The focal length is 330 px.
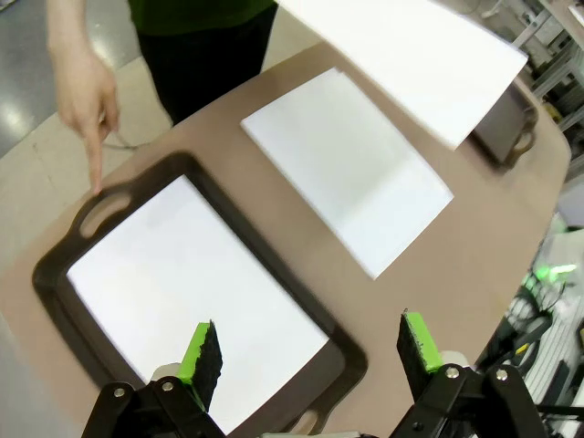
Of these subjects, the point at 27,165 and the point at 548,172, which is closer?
the point at 548,172

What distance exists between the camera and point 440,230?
50.3 cm

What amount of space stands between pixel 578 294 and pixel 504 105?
555mm

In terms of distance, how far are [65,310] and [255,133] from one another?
373 millimetres

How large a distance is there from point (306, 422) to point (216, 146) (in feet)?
1.322

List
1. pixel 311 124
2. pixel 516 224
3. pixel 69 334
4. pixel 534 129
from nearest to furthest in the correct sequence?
pixel 69 334 < pixel 311 124 < pixel 516 224 < pixel 534 129

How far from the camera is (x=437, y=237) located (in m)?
0.499

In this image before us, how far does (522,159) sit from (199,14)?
711 mm

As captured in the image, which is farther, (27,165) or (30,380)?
(27,165)

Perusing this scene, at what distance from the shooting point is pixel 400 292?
462mm

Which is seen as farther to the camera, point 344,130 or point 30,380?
point 30,380

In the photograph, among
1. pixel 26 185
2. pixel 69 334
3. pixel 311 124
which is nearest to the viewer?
pixel 69 334

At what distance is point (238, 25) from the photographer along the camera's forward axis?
52.3 centimetres

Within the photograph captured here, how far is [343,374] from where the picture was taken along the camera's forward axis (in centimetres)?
40.7

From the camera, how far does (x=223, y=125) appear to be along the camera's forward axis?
46.9cm

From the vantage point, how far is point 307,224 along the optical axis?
0.457 m

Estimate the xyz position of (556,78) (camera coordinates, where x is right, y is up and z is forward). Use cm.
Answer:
(144.9, 85.7, 126.2)

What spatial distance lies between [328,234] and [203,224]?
17.1 centimetres

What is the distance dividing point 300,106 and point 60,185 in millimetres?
1262

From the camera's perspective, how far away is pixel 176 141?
17.63 inches

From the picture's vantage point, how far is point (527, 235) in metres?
0.551

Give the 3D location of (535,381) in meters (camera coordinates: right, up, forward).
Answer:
(0.622, -0.387, 0.627)

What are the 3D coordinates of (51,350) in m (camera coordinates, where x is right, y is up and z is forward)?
(-0.327, -0.159, 0.336)
